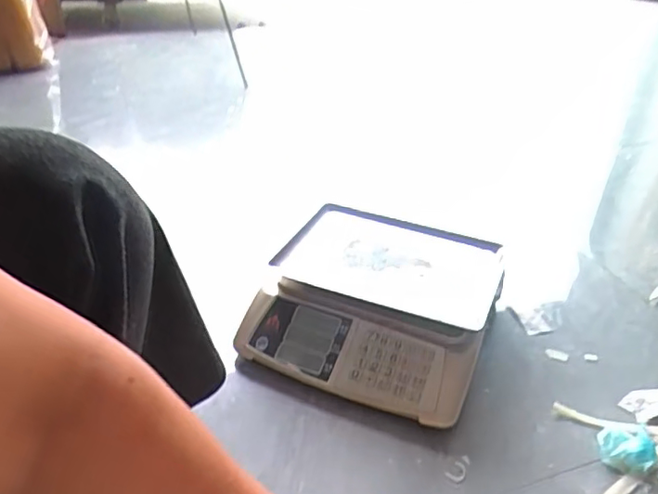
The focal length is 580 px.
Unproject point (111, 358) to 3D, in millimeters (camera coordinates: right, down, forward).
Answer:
(-115, 59, 308)

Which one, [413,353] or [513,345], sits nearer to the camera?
[413,353]

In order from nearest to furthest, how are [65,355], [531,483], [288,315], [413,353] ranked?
[65,355] < [531,483] < [413,353] < [288,315]

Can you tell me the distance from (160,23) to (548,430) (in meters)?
2.345

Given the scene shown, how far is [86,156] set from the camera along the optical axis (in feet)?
1.228

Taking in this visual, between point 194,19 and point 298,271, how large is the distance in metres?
1.777

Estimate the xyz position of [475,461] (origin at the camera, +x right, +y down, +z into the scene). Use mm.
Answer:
(184, 269, 728)

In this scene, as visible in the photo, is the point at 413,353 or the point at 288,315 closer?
the point at 413,353

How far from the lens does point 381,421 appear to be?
77.7 cm

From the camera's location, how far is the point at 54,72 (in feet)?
6.754

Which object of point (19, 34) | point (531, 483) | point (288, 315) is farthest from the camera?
point (19, 34)

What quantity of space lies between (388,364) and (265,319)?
0.194m

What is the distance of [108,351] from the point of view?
1.017ft

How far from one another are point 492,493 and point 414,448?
10.6cm

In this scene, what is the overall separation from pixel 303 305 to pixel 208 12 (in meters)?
1.672

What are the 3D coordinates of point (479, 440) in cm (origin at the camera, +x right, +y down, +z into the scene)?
(19.6, 25.2, 75.4)

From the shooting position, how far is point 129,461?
30.8 centimetres

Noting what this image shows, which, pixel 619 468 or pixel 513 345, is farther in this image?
pixel 513 345

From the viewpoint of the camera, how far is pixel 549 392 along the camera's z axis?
837 mm

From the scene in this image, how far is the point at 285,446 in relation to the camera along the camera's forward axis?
0.738 meters

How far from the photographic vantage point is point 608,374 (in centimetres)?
86.6

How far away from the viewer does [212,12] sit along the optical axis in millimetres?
2141

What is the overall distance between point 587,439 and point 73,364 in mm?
701
